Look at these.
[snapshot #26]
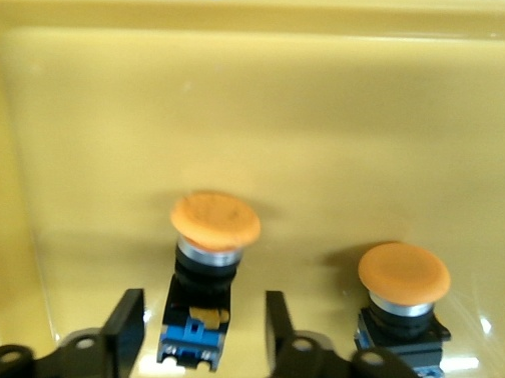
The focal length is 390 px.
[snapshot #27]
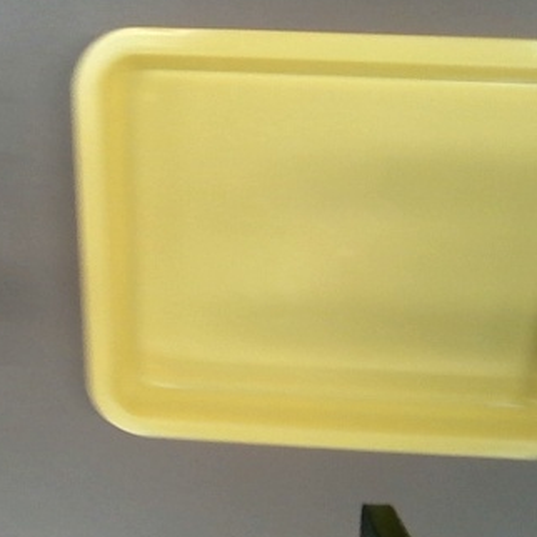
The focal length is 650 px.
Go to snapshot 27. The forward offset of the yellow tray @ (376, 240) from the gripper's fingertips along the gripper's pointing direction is 10.2 inches.
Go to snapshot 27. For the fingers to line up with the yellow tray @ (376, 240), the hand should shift 4.4 inches to the right.
